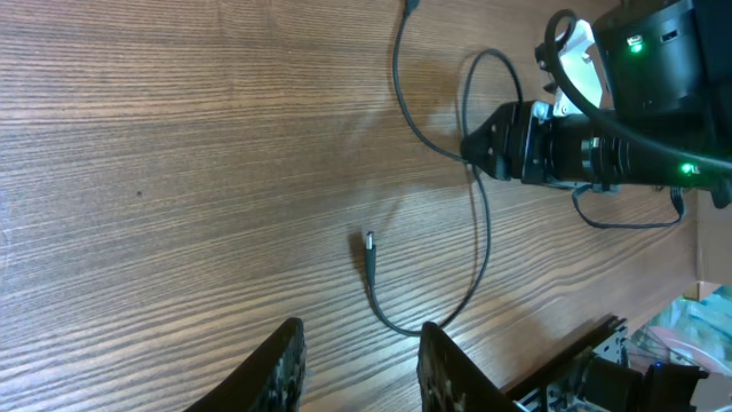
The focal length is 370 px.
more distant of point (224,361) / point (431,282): Point (431,282).
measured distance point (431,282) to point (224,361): 206 mm.
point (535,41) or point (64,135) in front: Point (64,135).
